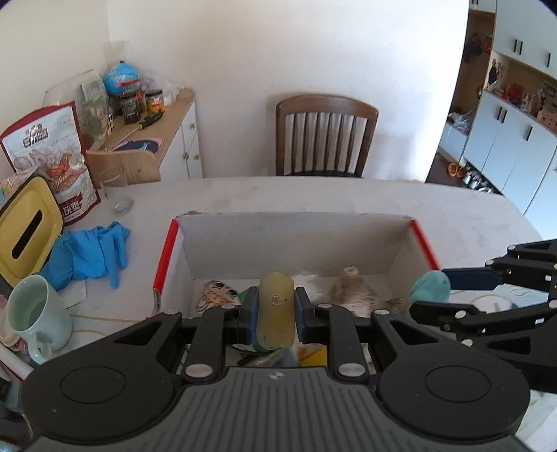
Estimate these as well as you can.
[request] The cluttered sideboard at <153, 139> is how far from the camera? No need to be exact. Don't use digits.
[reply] Sixty centimetres
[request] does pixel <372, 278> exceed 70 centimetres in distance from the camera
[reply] No
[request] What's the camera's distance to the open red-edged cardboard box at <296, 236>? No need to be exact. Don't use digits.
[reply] Thirty centimetres
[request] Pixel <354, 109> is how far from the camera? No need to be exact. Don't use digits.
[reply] Ninety-eight centimetres
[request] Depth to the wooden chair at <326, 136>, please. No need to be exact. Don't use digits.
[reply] One hundred nine centimetres
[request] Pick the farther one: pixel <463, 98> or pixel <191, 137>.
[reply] Pixel <463, 98>
